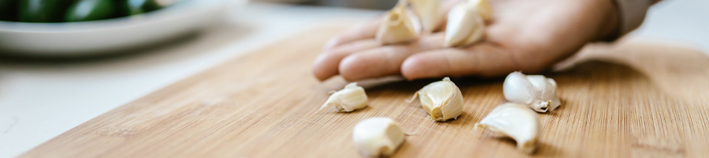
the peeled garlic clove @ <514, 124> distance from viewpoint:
259 millimeters
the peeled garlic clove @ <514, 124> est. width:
17 millimeters
